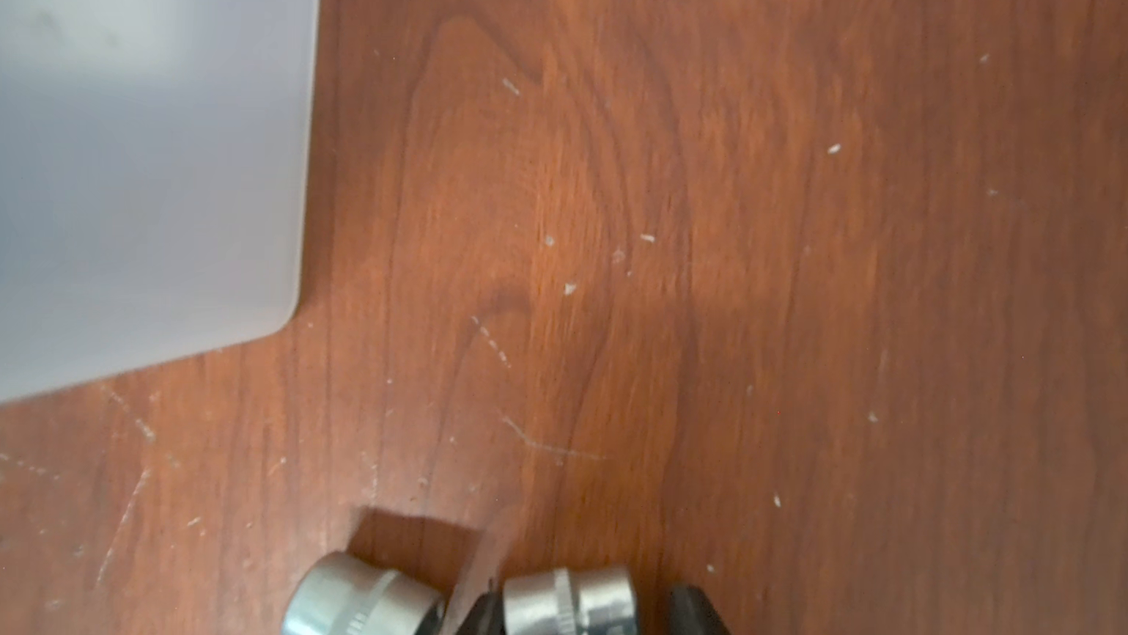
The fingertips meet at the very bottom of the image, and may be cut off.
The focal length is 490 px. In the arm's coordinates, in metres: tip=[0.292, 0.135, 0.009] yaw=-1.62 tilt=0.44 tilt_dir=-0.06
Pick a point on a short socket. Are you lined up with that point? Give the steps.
Short socket: at (360, 618)
Spot straight below the gripper: (596, 622)
Offset right in the image: about -0.039 m
Offset up in the image: about 0.008 m
Image right, in the arm's axes = (cos(yaw), sin(yaw)) = (cos(-1.62), sin(-1.62)) = (-0.049, -0.999)
Image up, in the arm's axes = (-sin(yaw), cos(yaw)) = (0.999, -0.049)
Move = offset right * image right + offset up * image up = -0.039 * (-0.049, -0.999) + 0.008 * (0.999, -0.049) = (0.010, 0.039) m
Goal = tip + move = (0.292, 0.135) + (0.010, 0.039) = (0.302, 0.174) m
Distance to move = sqrt(0.010^2 + 0.039^2) = 0.040 m
Lined up (within 0.02 m)? 0.040 >= 0.02, so no
